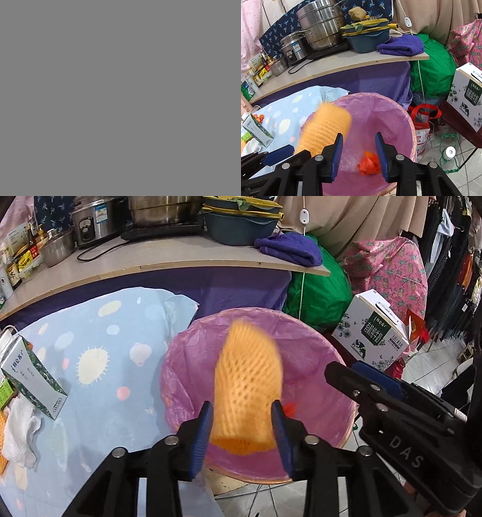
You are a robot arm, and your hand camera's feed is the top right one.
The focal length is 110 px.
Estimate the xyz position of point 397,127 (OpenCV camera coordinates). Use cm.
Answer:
(8.4, 6.8, 24.8)

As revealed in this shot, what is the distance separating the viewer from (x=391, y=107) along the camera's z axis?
247mm

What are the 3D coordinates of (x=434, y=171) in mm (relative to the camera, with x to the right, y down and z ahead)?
(51, 49, 53)

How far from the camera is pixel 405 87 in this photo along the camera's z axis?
0.59 m

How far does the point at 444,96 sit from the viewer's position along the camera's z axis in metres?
0.53

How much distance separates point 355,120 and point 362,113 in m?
0.03

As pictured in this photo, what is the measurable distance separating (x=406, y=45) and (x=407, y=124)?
309mm

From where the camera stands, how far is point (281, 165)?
55 millimetres

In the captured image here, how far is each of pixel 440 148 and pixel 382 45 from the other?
1.840 ft

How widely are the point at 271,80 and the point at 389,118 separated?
3.379 ft

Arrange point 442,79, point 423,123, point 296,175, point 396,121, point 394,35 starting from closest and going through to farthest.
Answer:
1. point 296,175
2. point 396,121
3. point 442,79
4. point 423,123
5. point 394,35

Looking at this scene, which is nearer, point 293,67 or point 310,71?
point 310,71

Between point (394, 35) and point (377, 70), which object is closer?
point (377, 70)

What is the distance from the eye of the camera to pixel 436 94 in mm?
533

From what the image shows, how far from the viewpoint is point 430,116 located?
60.9 cm

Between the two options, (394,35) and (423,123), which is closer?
(423,123)

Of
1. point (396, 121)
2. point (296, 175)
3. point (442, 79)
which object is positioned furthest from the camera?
point (442, 79)

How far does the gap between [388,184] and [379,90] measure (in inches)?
20.29

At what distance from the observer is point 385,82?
0.58 m

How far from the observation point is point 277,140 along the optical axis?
26.3 cm

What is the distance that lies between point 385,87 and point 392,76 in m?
0.07

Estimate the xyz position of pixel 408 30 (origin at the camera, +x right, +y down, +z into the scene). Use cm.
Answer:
(34.1, -50.1, 67.2)

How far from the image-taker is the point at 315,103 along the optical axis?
364 mm
